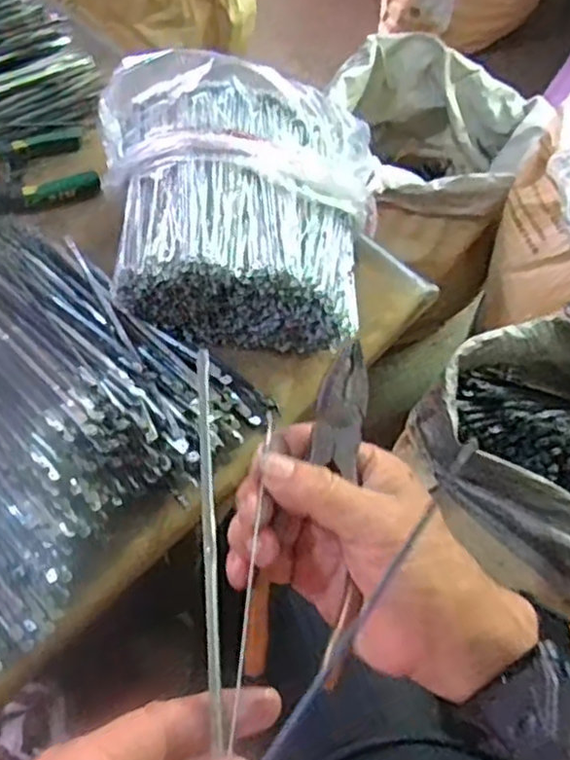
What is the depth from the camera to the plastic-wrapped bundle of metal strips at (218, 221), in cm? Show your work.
Edge pixels: (232, 55), (232, 348)
Real size parallel to the image plane ≈ 21.6 cm
Size in the image = 348 - 55 = 293 px
Focal length ≈ 710 px
Depth = focal length · real size / size in the image = 710 · 21.6 / 293 = 52.3 cm
